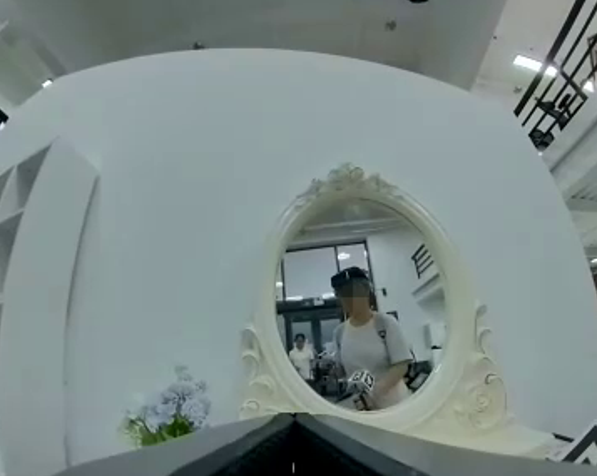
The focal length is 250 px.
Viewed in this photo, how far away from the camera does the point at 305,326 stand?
2.011 feet

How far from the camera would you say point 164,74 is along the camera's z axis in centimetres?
124.9

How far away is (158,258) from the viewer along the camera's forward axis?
0.723 meters

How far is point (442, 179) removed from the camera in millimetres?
767

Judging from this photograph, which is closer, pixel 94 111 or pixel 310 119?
pixel 310 119

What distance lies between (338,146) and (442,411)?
831 millimetres

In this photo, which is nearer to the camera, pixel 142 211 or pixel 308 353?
pixel 308 353

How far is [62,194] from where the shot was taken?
74.1 cm

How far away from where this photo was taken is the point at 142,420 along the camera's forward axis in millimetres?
341

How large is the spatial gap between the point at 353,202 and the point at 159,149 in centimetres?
79.3

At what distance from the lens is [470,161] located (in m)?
0.804

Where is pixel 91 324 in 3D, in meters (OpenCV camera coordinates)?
(-0.683, 0.259, 0.646)

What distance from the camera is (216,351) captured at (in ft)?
1.904

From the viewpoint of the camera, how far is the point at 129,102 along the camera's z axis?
1.165 metres

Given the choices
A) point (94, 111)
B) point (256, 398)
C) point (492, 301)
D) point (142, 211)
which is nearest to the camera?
point (256, 398)

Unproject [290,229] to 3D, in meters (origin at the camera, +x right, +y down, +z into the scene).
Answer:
(-0.023, -0.023, 0.687)

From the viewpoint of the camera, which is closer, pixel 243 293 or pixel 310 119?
pixel 243 293

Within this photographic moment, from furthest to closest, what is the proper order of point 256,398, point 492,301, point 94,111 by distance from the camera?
point 94,111 → point 492,301 → point 256,398

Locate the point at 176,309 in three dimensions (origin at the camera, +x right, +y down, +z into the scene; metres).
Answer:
(-0.344, 0.194, 0.642)

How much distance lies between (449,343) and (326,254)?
39.6 centimetres

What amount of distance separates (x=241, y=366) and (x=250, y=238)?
355 mm

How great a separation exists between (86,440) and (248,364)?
0.636 m

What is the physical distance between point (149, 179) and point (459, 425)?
4.039 feet
